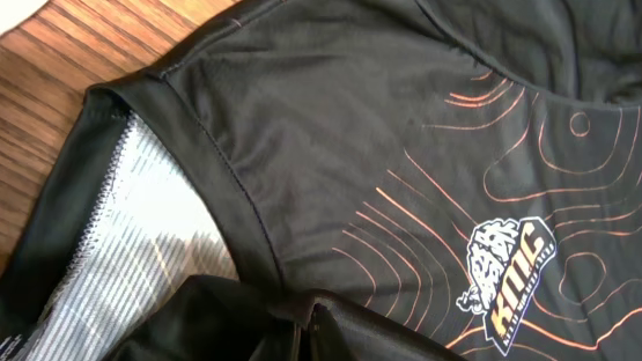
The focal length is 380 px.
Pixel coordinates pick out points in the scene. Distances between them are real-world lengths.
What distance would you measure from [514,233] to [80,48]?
0.734ft

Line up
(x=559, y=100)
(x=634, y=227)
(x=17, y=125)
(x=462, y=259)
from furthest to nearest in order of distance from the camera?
(x=634, y=227), (x=559, y=100), (x=462, y=259), (x=17, y=125)

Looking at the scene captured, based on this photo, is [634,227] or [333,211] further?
[634,227]

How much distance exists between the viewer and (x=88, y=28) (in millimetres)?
131

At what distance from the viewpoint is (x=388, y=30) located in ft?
0.592

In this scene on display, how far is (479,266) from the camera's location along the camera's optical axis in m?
0.202

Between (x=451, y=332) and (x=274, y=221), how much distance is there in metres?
0.113

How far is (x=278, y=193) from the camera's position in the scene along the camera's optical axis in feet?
0.519

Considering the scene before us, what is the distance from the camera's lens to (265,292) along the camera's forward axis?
15.5 cm

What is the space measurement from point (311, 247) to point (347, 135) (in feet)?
0.172

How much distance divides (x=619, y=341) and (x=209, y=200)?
28.0 centimetres

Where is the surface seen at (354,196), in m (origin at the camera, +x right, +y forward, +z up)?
(0.015, 0.173, -0.007)

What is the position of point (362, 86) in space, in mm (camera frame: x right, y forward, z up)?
(19, 175, 43)

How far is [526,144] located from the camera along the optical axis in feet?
0.712

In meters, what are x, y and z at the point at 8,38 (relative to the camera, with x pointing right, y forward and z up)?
(-0.105, 0.121, 0.047)

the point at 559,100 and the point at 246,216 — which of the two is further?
the point at 559,100

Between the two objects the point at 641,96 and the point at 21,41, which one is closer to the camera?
the point at 21,41

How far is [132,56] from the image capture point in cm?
13.7

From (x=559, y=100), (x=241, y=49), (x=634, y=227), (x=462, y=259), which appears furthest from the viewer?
(x=634, y=227)

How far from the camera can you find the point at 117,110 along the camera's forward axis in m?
0.133

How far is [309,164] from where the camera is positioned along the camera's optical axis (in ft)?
0.538

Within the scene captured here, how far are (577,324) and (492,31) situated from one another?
18.4 centimetres

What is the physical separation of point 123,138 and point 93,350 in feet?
0.253
